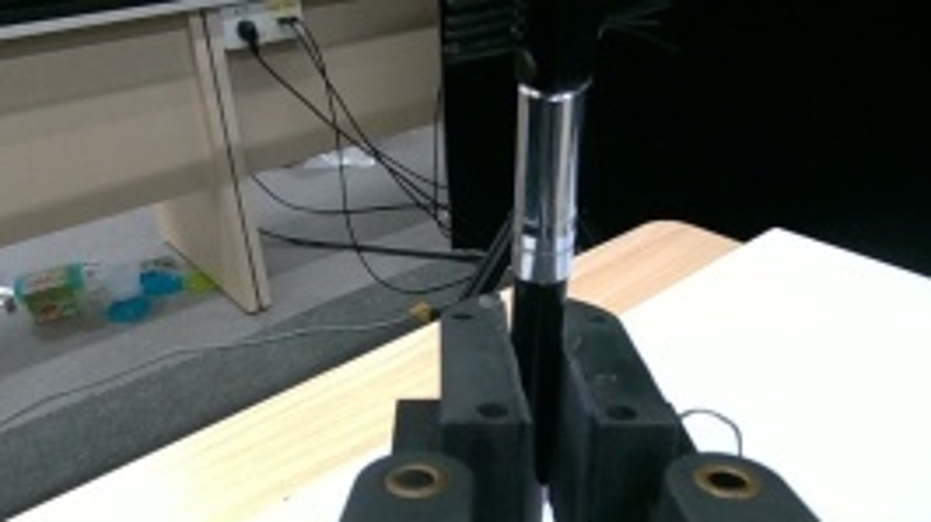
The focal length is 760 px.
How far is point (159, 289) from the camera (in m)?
1.992
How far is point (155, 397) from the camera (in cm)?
161.3
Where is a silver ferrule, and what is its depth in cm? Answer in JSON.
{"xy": [547, 152], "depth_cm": 8.6}
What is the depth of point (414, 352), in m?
0.482
